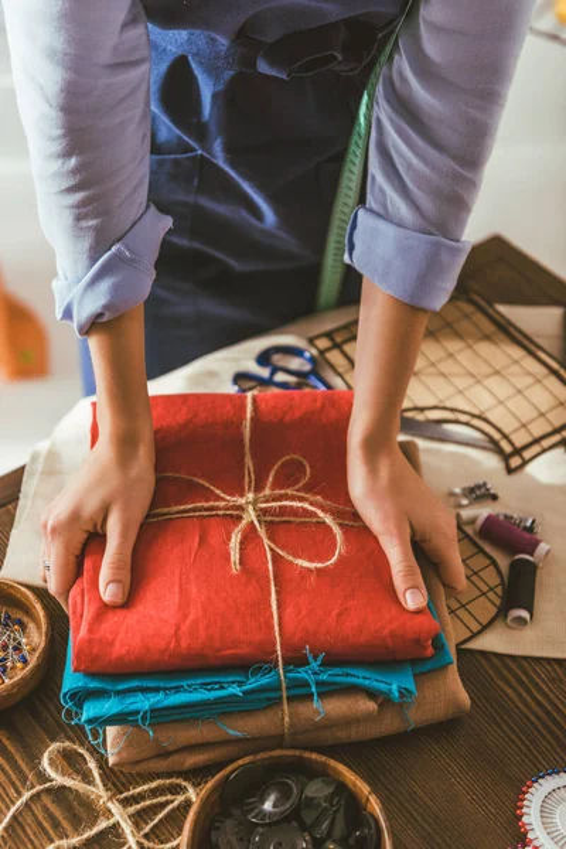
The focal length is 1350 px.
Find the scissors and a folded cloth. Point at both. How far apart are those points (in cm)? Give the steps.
Scissors: pixel (282, 367), depth ≈ 132.8 cm
Folded cloth: pixel (231, 691), depth ≈ 100.7 cm
Offset across the image ≈ 25.7 cm
Depth offset = 132.8 − 100.7 = 32.1 cm
Straight-line distance = √(offset across the image² + depth offset²) = √(25.7² + 32.1²) = 41.1 cm
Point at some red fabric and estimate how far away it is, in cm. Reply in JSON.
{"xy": [198, 553], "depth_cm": 106.1}
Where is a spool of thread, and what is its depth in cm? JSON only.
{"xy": [511, 536], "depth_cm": 117.3}
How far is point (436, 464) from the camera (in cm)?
125.6
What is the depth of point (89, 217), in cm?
105.8
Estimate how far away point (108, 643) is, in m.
1.01
